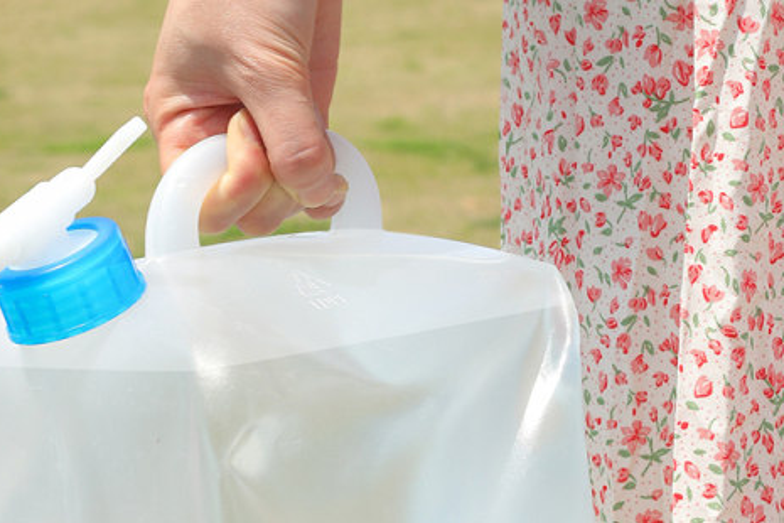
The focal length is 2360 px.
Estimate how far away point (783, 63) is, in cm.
92.7
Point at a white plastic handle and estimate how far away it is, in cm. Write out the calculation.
Pixel: (208, 171)
Edge pixels: (149, 206), (375, 181)
Apparent span = √((375 - 149)² + (206 - 181)²) = 227 px
True span ≈ 8.8 cm
Depth = focal length · true span / apparent span = 2360 · 8.8 / 227 = 91.5 cm
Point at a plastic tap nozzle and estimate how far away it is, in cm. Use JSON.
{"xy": [44, 213], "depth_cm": 82.7}
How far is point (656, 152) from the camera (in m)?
0.971
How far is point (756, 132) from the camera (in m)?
0.924
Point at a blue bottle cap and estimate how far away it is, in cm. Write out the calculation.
Pixel: (71, 287)
Edge pixels: (7, 323), (130, 255)
Apparent span = √((130 - 7)² + (323 - 255)²) = 141 px
True span ≈ 4.9 cm
Depth = focal length · true span / apparent span = 2360 · 4.9 / 141 = 82.0 cm
